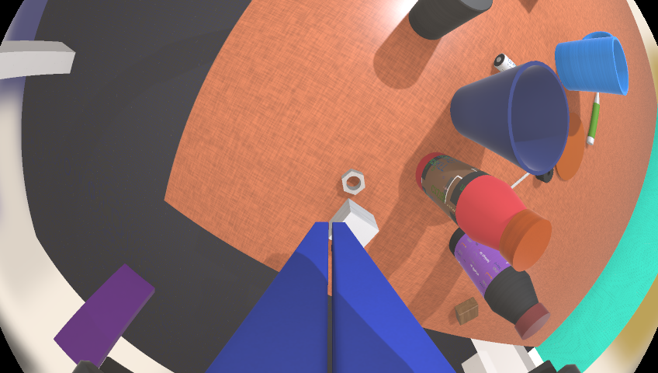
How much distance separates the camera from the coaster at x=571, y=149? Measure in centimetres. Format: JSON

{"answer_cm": 17.8}

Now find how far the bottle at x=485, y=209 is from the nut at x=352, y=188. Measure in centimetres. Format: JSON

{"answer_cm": 11.9}

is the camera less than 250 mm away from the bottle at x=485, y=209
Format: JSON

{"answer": true}

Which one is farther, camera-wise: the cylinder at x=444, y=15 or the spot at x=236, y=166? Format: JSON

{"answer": "spot at x=236, y=166"}

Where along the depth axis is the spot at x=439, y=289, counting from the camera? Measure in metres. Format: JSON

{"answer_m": 0.249}

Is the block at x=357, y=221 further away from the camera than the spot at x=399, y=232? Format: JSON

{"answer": false}

